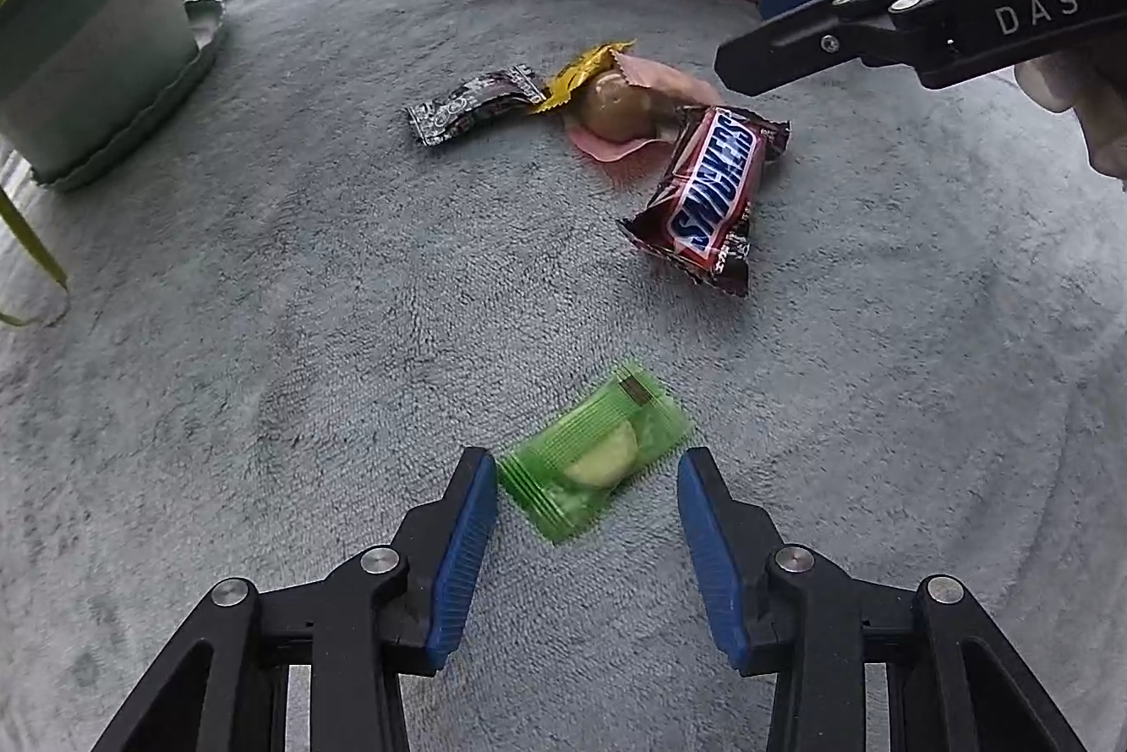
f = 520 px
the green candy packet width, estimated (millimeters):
22
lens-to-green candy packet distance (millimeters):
121
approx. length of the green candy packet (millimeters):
47
